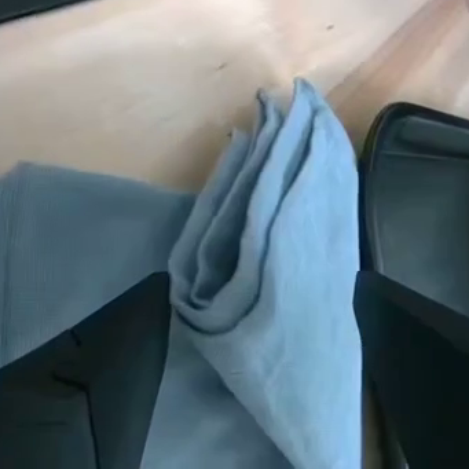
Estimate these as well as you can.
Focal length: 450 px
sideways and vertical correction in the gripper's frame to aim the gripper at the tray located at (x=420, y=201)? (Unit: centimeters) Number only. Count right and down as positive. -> (+10, +3)
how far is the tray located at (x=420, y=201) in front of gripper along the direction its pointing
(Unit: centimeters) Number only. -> 16
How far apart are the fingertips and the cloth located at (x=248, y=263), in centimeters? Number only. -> 1
